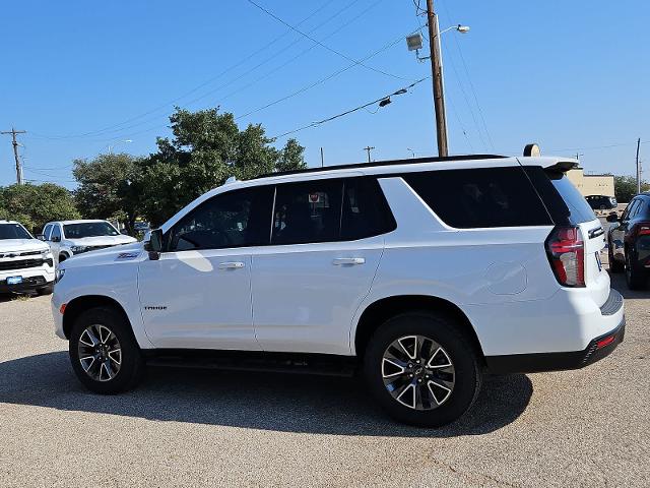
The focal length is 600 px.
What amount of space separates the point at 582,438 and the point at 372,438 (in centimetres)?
141

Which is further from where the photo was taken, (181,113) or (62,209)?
(62,209)

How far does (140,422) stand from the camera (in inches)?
192

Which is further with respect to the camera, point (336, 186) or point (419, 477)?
point (336, 186)

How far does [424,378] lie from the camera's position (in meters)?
4.37

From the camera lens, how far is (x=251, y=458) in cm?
406

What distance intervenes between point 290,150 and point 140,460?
3189 centimetres

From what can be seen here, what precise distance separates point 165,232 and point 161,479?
2262 mm

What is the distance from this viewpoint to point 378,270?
4426 mm

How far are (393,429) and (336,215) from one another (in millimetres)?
1678

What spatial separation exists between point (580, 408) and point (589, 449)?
2.59ft

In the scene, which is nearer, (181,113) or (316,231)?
(316,231)

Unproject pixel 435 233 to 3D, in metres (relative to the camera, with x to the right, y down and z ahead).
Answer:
(0.79, -0.08, 4.34)

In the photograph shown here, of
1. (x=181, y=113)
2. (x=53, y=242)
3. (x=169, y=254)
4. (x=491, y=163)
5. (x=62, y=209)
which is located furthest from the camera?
(x=62, y=209)

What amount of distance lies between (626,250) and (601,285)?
6.21 meters

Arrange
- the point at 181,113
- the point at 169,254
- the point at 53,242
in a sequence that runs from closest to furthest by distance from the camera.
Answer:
the point at 169,254
the point at 53,242
the point at 181,113

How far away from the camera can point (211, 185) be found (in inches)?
1149

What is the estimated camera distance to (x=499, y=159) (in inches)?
173

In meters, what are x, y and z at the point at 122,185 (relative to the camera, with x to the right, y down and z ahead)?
(-14.58, -4.20, 43.34)

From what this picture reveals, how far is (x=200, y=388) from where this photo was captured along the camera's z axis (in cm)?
575

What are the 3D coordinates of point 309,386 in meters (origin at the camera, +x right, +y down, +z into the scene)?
(-0.15, 1.33, 5.61)

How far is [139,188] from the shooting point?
1547 inches

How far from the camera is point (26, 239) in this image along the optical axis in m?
14.5
